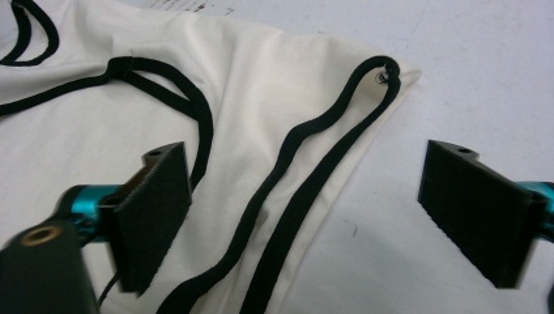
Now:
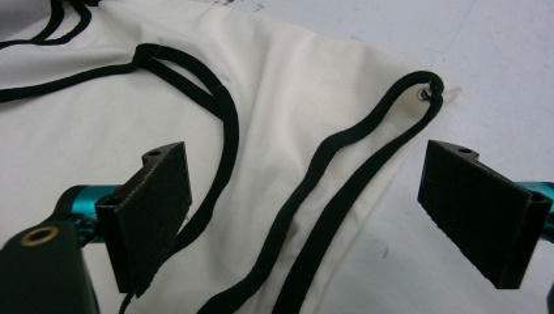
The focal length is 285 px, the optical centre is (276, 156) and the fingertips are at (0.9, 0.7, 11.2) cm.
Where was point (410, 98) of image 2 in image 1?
[369, 83]
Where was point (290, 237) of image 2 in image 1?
[261, 224]
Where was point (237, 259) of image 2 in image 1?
[209, 248]
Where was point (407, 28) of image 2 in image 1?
[369, 18]
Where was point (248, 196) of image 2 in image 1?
[218, 189]
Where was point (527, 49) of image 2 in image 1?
[485, 29]
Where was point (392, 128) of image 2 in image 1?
[357, 113]
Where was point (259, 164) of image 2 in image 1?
[228, 157]
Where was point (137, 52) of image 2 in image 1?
[111, 65]
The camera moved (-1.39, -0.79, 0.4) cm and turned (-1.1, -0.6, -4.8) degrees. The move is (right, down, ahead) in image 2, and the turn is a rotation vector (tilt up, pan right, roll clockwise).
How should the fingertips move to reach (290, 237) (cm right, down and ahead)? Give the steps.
In image 1: (261, 224)
Lens distortion: small
Corrected for the turn = (261, 224) rotated by (1.1, 0.6, 4.8) degrees = (259, 217)
Shift in x = 259 - 290 = -31 px
Pixels from centre = 259 - 276 = -17 px
Depth = (focal length * move right - pixels from centre * move ahead) / shift = (285 * (-1.39) - (-17) * 0.4) / (-31) = (-396.15 - (-6.8)) / (-31) = -389.35 / (-31) = 12.6 cm
Right of the camera = (x - centre x) * depth / focal length = (290 - 276) * 12.6 / 285 = 0.6 cm
Down from the camera = (y - centre y) * depth / focal length = (237 - 156) * 12.6 / 285 = 3.6 cm
Offset = (right, down, depth) - fingertips = (0.6, 3.6, 12.6) - (0.9, 0.7, 11.2) = (-0.3, 2.9, 1.4) cm
Would the fingertips close on that exact spot? no
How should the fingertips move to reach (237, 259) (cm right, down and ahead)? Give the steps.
In image 1: (209, 248)
Lens distortion: small
Corrected for the turn = (209, 248) rotated by (1.1, 0.6, 4.8) degrees = (205, 236)
Shift in x = 205 - 237 = -32 px
Pixels from centre = 205 - 276 = -71 px
Depth = (focal length * move right - pixels from centre * move ahead) / shift = (285 * (-1.39) - (-71) * 0.4) / (-32) = (-396.15 - (-28.4)) / (-32) = -367.75 / (-32) = 11.5 cm
Right of the camera = (x - centre x) * depth / focal length = (237 - 276) * 11.5 / 285 = -1.6 cm
Down from the camera = (y - centre y) * depth / focal length = (259 - 156) * 11.5 / 285 = 4.2 cm
Offset = (right, down, depth) - fingertips = (-1.6, 4.2, 11.5) - (0.9, 0.7, 11.2) = (-2.5, 3.5, 0.3) cm
Would the fingertips close on that exact spot? no
